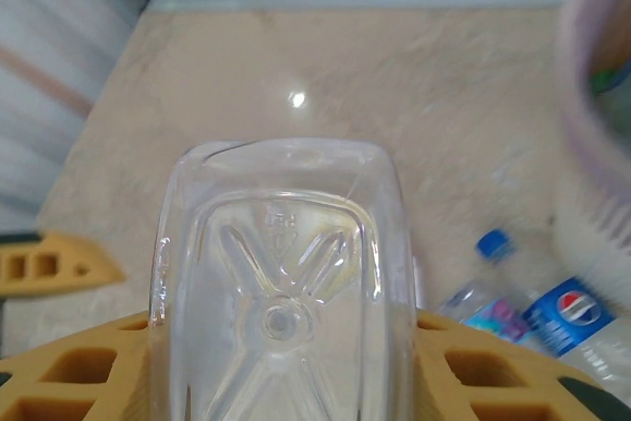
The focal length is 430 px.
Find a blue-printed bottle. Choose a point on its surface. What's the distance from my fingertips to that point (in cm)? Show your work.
Where the fingertips would meet: pixel (282, 325), depth ≈ 9.4 cm
Blue-printed bottle: pixel (563, 312), depth ≈ 34.6 cm
Ahead = object depth − fingertip depth = 34.6 − 9.4 = 25.2 cm
Right of the fingertips ≈ 23.1 cm
Down from the fingertips ≈ 8.1 cm
Straight-line distance = √(ahead² + right² + down²) = √(25.2² + 23.1² + 8.1²) = 35.1 cm
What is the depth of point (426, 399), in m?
0.065
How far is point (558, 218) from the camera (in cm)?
37.3
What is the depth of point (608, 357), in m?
0.368
